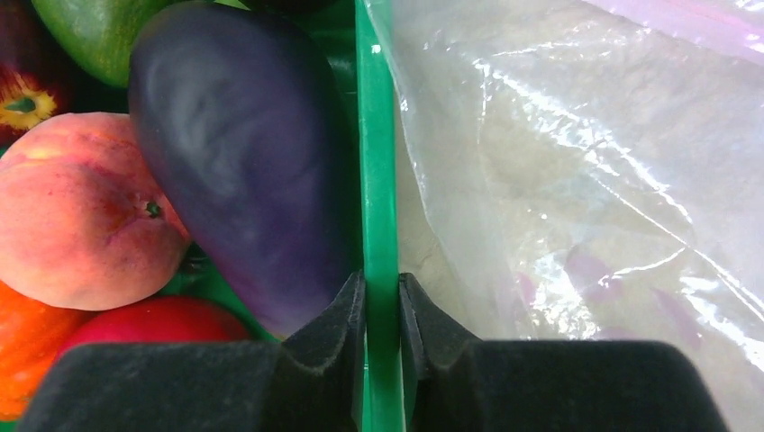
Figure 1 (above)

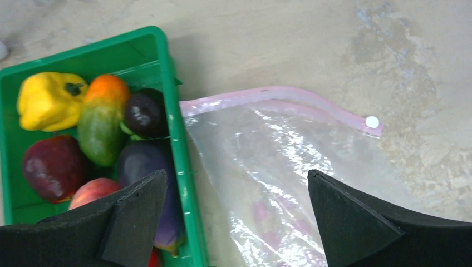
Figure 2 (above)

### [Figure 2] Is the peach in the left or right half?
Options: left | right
left

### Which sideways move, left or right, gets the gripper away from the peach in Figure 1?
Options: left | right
right

